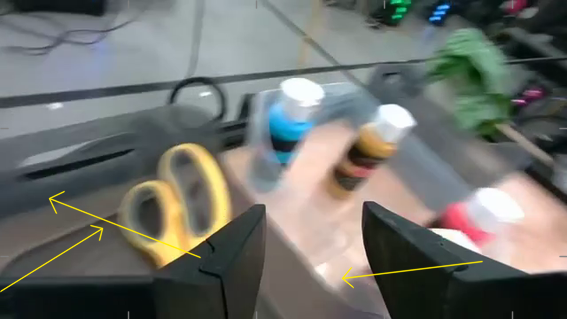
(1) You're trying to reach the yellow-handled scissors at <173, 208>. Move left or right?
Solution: Left
